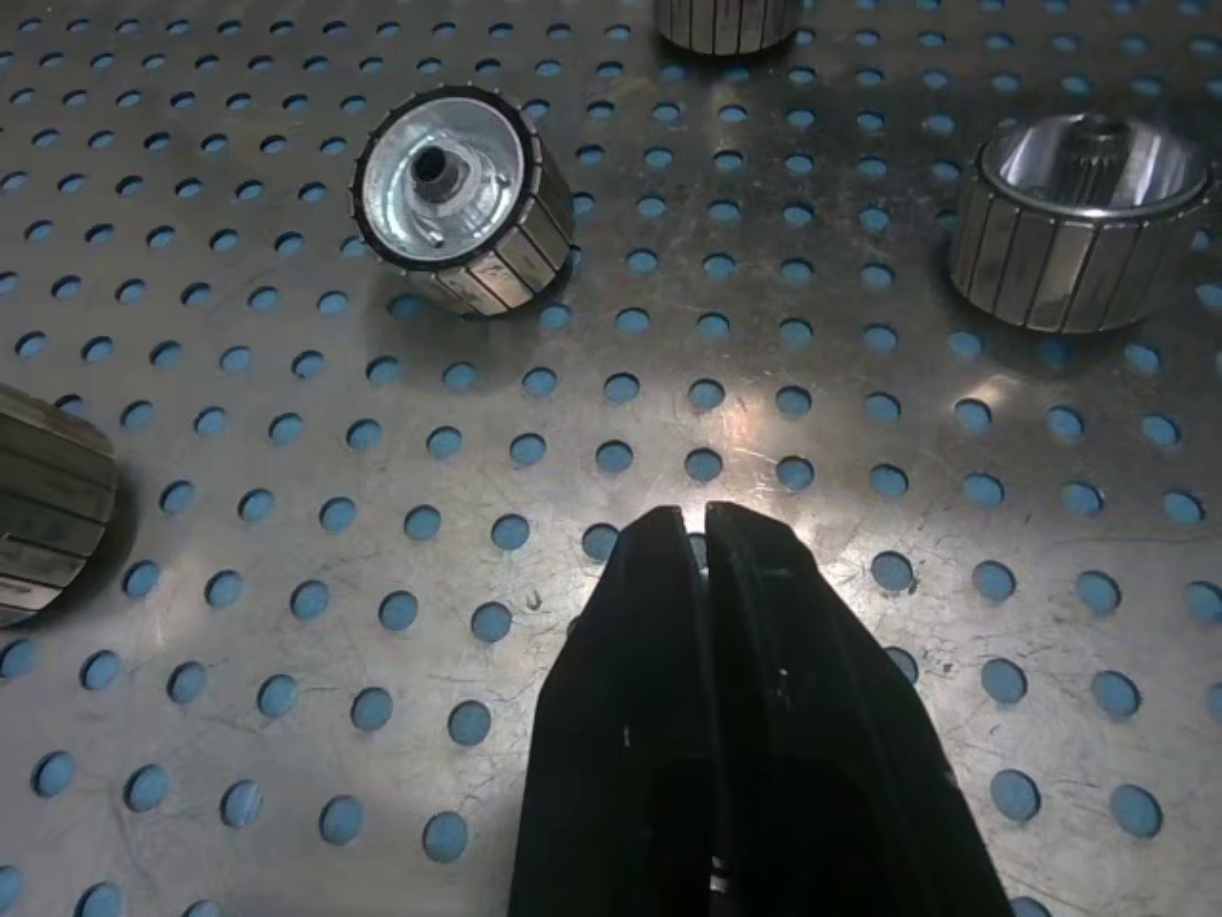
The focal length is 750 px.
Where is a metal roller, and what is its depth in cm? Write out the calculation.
Pixel: (461, 191)
Endpoints: (384, 119), (549, 284)
Size in pixels = sqrt((549 - 384)^2 + (284 - 119)^2) = 233 px
Actual size ≈ 4.3 cm
Depth = focal length * actual size / size in pixels = 750 * 4.3 / 233 = 13.8 cm
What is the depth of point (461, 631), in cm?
12.1
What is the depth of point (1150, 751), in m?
0.105
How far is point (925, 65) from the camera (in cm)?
17.9
